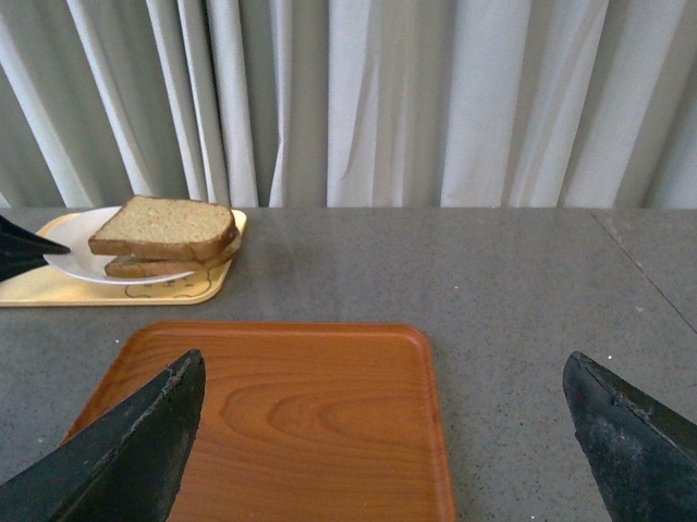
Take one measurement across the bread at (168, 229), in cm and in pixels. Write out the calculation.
Actual span: about 15.8 cm
Endpoints: (104, 224), (235, 235)
Apparent span = sqrt((235 - 104)^2 + (235 - 224)^2) = 131 px
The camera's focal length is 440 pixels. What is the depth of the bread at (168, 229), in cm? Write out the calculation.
Depth = focal length * actual span / apparent span = 440 * 15.8 / 131 = 53.1 cm
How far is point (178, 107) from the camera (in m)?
0.616
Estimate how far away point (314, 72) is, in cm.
60.4
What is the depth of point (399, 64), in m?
0.579
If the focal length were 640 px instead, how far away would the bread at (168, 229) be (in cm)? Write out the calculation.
Depth = focal length * actual span / apparent span = 640 * 15.8 / 131 = 77.2 cm
